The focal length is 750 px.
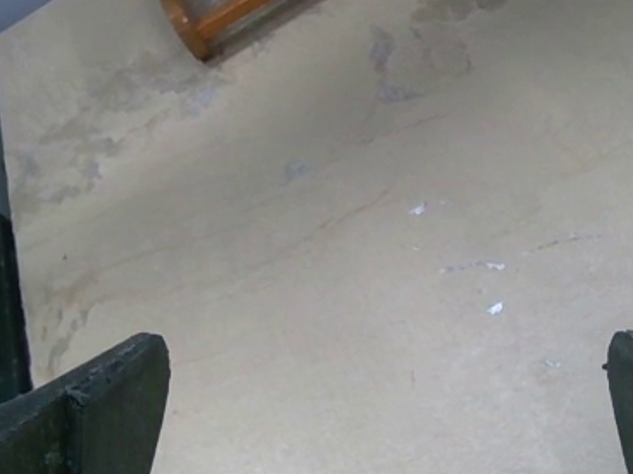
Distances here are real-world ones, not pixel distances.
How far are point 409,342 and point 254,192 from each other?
142 mm

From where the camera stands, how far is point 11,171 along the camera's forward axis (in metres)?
0.542

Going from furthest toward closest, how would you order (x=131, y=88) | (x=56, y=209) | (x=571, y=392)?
(x=131, y=88)
(x=56, y=209)
(x=571, y=392)

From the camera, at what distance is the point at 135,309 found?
0.417m

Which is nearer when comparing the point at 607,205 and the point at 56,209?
the point at 607,205

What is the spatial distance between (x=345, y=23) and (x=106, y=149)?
17.6cm

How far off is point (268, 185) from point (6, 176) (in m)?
0.222

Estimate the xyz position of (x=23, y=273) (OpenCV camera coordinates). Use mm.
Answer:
(-177, 23, 475)

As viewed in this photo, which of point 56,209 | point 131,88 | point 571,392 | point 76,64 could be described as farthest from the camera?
point 76,64

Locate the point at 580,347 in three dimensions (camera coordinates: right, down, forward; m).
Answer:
(0.108, 0.045, 0.296)

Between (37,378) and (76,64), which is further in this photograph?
(76,64)

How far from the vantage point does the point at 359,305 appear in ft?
1.163

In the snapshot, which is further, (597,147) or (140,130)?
(140,130)

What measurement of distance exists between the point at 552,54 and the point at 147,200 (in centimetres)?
24.9

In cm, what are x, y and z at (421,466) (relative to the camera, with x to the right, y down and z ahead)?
(4.3, 9.3, 29.7)

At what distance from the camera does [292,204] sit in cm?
41.1

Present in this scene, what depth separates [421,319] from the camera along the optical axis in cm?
33.6

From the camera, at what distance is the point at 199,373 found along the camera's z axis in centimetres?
37.3

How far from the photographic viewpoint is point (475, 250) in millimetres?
343

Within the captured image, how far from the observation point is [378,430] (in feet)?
1.033

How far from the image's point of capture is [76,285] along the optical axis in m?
0.448

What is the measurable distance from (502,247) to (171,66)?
0.293 meters

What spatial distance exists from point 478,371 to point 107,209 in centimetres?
26.6
